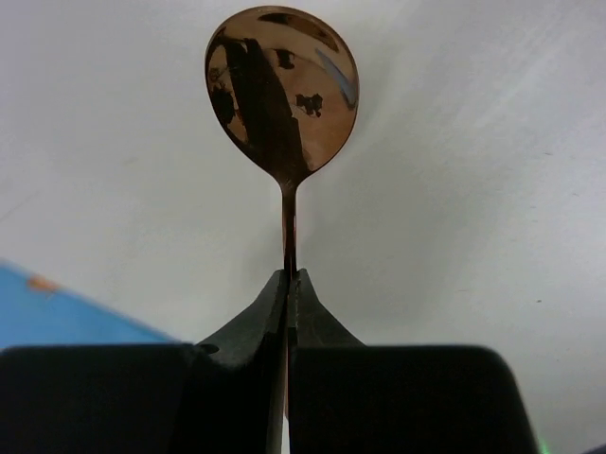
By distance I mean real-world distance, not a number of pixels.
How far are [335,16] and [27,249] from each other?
0.650 ft

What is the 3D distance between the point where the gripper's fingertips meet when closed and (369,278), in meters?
0.056

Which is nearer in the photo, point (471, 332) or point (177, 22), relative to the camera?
point (177, 22)

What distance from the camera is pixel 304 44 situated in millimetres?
95

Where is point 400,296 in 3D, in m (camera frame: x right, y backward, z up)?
(0.049, -0.194, -0.035)

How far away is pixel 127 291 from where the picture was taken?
0.695 feet

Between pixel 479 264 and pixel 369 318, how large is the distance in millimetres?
63

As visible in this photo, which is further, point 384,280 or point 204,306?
point 204,306

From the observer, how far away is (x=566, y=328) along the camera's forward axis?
0.634 feet

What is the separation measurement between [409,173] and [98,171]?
0.142 metres

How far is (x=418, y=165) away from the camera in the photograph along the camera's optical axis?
15.7cm

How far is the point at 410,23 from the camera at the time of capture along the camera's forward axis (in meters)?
0.131

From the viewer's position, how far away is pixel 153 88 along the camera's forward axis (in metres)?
0.152

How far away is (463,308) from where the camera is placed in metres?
0.194

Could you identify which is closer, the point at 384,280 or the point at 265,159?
the point at 265,159

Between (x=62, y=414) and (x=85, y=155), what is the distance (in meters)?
0.169

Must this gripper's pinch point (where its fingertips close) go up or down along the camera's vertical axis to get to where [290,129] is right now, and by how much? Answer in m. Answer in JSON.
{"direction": "up", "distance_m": 0.047}

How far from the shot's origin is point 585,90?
0.136m

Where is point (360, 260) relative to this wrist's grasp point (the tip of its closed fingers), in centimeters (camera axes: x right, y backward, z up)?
(3.2, -3.5, 0.4)

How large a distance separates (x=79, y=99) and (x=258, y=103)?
0.342 feet

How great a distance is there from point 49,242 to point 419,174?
193mm

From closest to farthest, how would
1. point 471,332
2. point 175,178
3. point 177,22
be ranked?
point 177,22 → point 175,178 → point 471,332

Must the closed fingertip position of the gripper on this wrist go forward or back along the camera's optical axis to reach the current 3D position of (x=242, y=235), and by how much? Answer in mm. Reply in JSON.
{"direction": "forward", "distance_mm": 35}

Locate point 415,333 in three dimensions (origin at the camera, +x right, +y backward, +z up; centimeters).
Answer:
(6.1, -20.6, -5.7)

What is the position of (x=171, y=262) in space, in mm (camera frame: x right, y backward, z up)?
(-70, -198, -17)

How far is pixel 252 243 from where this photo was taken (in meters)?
0.186

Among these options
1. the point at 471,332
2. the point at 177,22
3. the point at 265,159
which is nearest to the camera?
the point at 265,159
